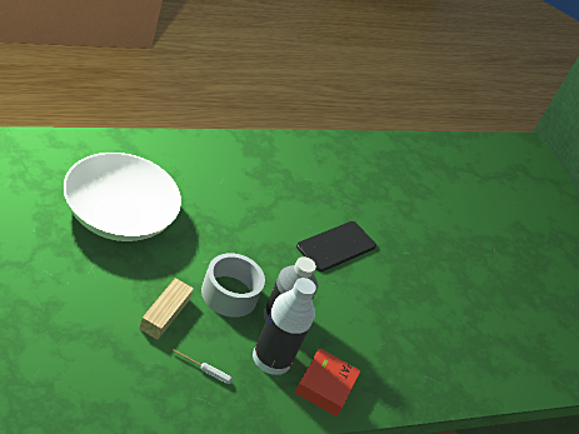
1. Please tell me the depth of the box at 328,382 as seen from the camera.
The box at 328,382 is at a depth of 1.40 metres.
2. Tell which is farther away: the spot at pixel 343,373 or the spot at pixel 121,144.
Of the spot at pixel 343,373 and the spot at pixel 121,144, the more remote from the camera is the spot at pixel 121,144.
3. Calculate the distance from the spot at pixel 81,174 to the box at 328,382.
From the spot at pixel 81,174 to the box at 328,382 it is 0.53 metres.
